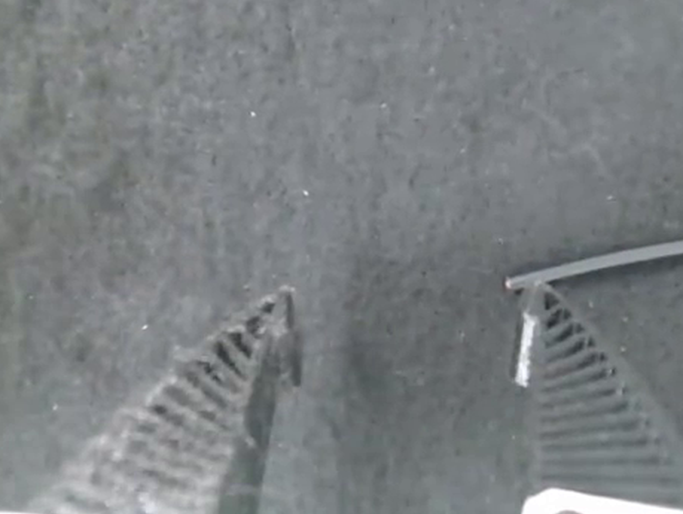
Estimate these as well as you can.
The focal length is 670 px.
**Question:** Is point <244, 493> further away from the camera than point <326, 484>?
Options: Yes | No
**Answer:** No

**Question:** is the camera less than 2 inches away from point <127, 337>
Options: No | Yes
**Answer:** No

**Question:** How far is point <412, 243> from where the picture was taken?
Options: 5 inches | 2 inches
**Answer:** 5 inches

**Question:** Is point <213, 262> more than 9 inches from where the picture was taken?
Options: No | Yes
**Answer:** No

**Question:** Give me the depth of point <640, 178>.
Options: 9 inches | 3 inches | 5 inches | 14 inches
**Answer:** 5 inches

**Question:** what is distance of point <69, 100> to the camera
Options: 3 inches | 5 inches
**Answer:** 5 inches

